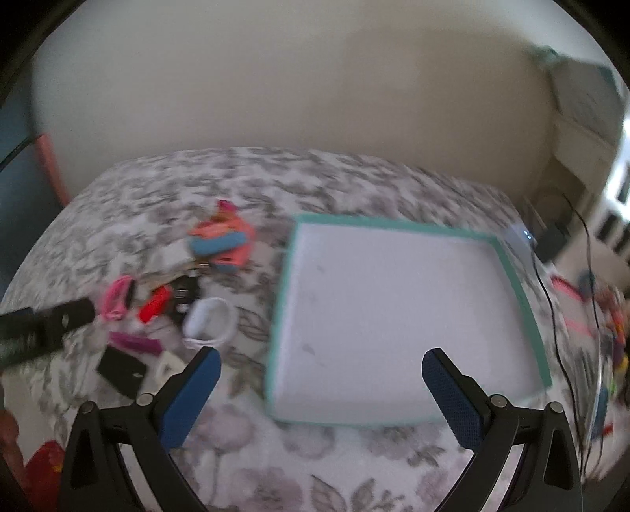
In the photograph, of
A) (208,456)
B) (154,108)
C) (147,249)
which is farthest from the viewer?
(154,108)

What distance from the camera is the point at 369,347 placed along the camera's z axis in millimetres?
219

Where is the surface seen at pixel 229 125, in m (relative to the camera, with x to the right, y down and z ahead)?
(-0.233, -0.396, 0.508)

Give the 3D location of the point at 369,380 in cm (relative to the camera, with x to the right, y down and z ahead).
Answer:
(4.5, 9.1, 19.9)

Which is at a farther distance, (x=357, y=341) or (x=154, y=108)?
(x=154, y=108)

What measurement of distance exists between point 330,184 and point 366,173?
0.090 m

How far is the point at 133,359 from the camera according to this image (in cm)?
18.2

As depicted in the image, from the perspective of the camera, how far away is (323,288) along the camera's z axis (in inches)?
10.28

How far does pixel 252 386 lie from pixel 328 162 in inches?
17.00

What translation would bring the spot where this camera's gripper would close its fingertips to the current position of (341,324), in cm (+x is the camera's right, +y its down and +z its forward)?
(2.1, 0.9, 10.5)

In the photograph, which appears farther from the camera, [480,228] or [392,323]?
[480,228]

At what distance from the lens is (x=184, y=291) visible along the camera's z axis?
0.716 feet

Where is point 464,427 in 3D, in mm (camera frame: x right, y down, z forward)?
(50, 52, 61)

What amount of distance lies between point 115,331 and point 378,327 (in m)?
0.309

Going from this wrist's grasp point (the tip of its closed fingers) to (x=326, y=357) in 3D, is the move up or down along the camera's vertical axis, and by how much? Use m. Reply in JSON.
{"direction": "down", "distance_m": 0.036}

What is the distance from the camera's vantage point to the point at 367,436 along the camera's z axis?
0.168 meters

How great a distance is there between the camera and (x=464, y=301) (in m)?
0.251

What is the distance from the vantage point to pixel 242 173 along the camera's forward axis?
1.405 feet

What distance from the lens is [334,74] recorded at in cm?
38.8

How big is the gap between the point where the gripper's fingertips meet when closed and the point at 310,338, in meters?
0.098

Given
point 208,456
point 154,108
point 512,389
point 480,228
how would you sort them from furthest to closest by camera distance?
point 154,108, point 480,228, point 512,389, point 208,456

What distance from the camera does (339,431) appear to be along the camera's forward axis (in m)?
0.172

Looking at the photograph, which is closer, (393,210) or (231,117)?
(393,210)

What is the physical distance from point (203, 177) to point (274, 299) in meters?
0.344

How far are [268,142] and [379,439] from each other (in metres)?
0.626

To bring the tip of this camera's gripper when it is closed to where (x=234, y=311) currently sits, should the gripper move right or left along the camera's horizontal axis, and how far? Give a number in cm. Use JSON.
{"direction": "left", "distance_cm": 8.3}

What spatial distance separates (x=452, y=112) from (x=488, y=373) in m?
0.524
